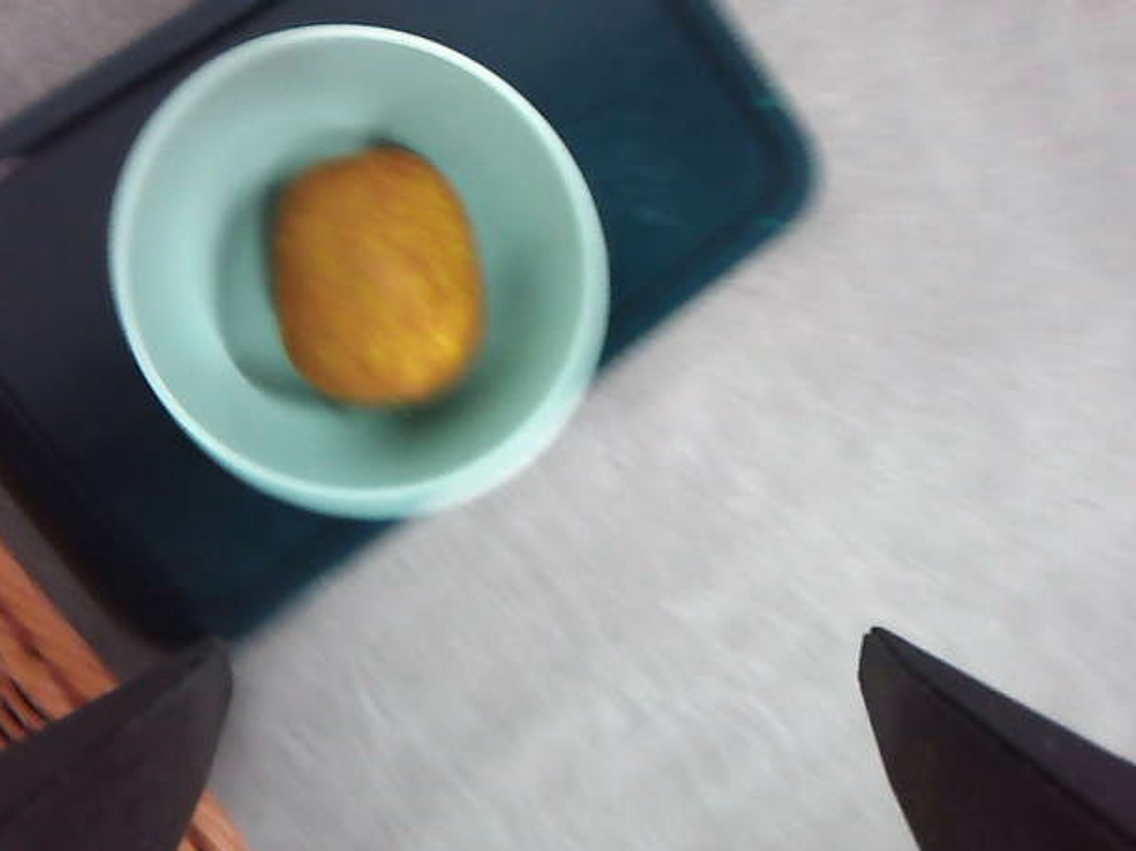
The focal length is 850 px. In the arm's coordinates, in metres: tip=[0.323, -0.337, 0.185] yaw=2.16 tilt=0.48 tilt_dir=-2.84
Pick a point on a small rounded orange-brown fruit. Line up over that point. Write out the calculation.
Small rounded orange-brown fruit: at (378, 278)
Where the gripper would land: (483, 590)
Offset right in the image ≈ -0.032 m
Offset up in the image ≈ 0.087 m
Image right, in the arm's axes = (cos(yaw), sin(yaw)) = (cos(2.16), sin(2.16)) = (-0.556, 0.831)
Image up, in the arm's axes = (-sin(yaw), cos(yaw)) = (-0.831, -0.556)
Move = offset right · image right + offset up · image up = -0.032 · (-0.556, 0.831) + 0.087 · (-0.831, -0.556) = (-0.055, -0.075) m
Target = tip + move = (0.323, -0.337) + (-0.055, -0.075) = (0.268, -0.412) m
Distance to move = √((-0.055)² + (-0.075)²) = 0.093 m
Lined up before the move (within 0.02 m)? 0.093 ≥ 0.02, so no
